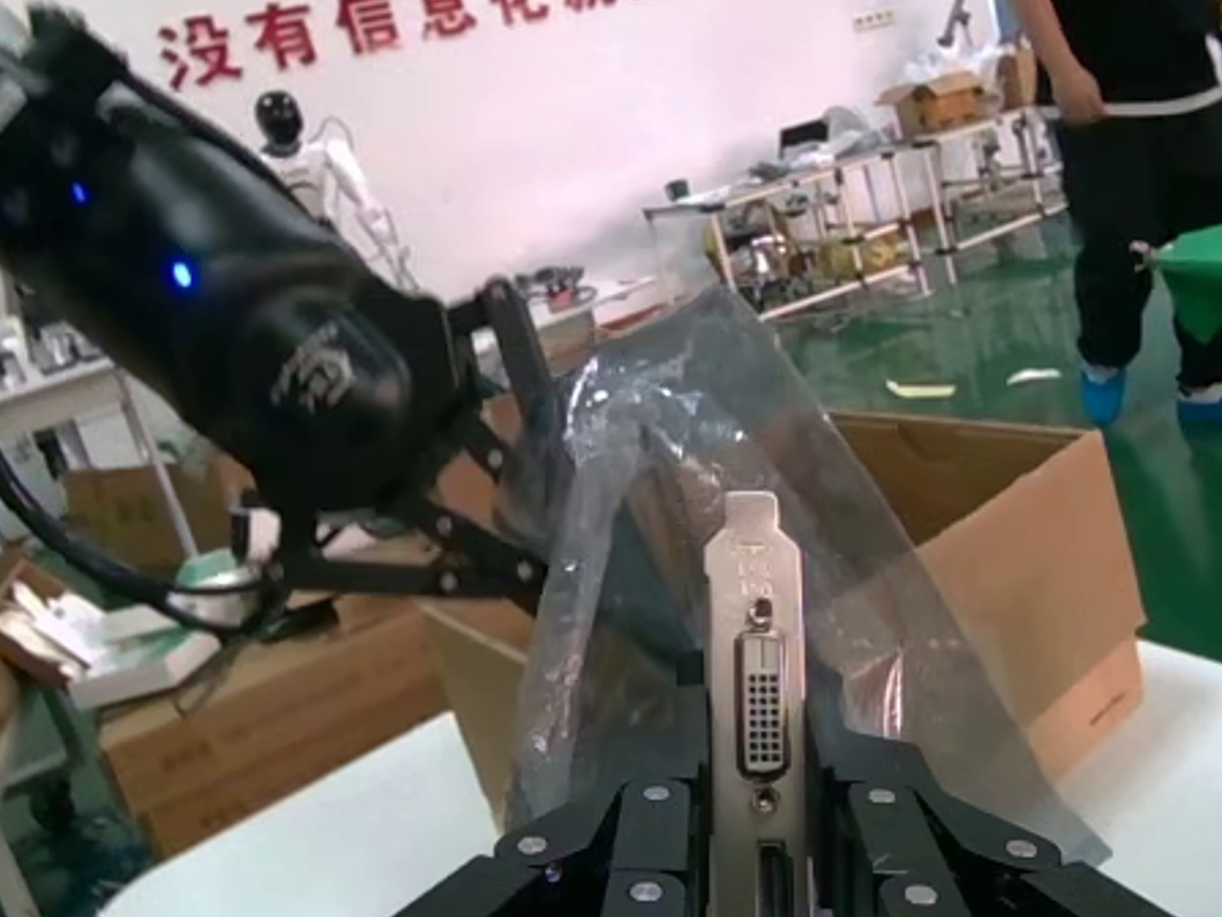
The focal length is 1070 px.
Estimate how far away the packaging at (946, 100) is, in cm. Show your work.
Actual size ≈ 39.8 cm
Edges: (899, 113), (984, 91)
Apparent size = √((984 − 899)² + (113 − 91)²) = 88 px
Depth = focal length × actual size ÷ apparent size = 1070 × 39.8 ÷ 88 = 483.9 cm
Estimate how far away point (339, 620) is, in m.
1.851
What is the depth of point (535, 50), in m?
5.555
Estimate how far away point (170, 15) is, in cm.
477.1
